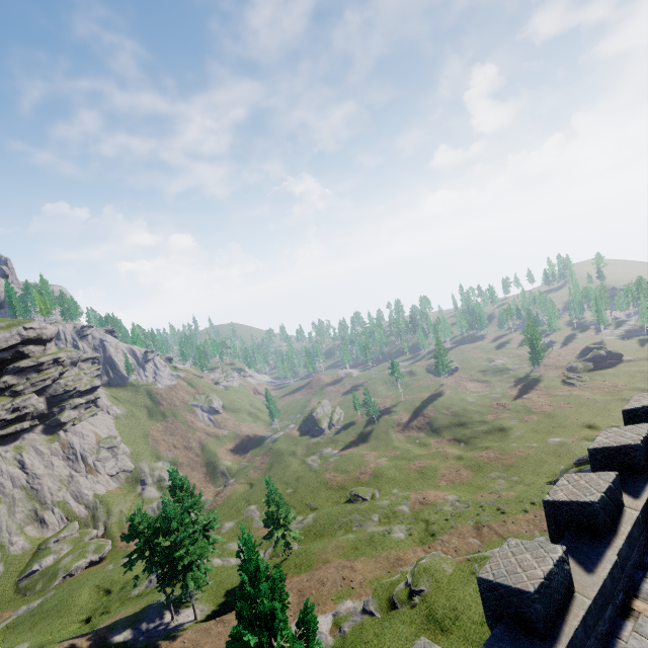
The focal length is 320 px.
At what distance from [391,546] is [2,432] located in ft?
229

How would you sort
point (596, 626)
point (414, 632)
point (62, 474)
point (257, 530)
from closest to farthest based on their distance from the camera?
point (596, 626) → point (414, 632) → point (257, 530) → point (62, 474)

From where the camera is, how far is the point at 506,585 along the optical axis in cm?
614

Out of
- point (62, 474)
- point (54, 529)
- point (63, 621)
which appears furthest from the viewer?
point (62, 474)

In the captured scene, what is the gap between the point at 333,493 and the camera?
192 feet

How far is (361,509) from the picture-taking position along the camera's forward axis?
4816 centimetres

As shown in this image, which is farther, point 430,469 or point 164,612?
point 430,469

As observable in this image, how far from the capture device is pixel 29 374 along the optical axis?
65688 millimetres

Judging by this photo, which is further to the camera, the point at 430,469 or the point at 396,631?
the point at 430,469

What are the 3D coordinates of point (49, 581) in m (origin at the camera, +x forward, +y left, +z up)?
(47.91, 40.65, -38.10)

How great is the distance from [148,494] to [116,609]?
99.9 feet

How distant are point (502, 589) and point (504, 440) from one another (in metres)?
64.1

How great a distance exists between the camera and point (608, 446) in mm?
9297

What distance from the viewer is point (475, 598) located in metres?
23.7

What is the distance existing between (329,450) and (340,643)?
51.7 metres

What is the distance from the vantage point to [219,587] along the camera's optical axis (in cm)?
3753

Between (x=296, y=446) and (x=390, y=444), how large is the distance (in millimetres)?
22941

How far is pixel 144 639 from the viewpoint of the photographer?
100.0 ft

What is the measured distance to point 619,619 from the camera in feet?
22.0

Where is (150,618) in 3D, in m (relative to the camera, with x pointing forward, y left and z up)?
(33.22, 17.80, -30.16)

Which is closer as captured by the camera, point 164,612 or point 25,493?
point 164,612

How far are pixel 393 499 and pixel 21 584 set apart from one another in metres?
56.5

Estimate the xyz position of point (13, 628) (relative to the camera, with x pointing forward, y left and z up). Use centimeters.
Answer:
(4050, 3879, -3803)
